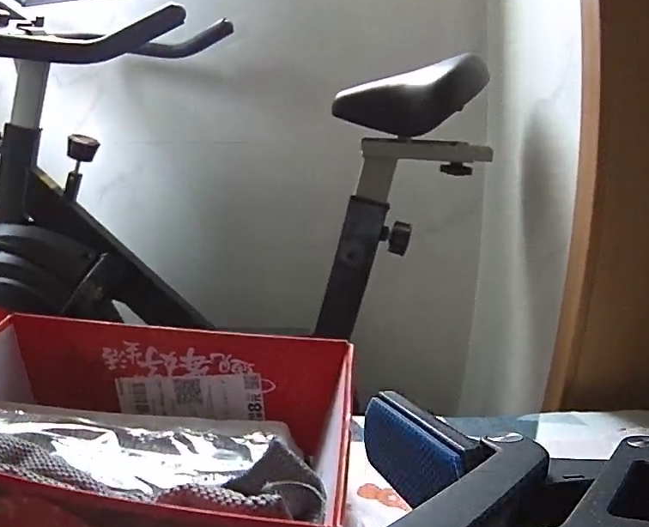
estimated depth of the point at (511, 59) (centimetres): 100.9
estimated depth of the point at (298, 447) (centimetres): 54.0
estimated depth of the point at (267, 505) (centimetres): 32.3
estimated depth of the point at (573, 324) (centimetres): 69.6
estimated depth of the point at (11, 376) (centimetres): 51.7
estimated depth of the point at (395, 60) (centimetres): 119.4
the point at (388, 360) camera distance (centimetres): 138.1
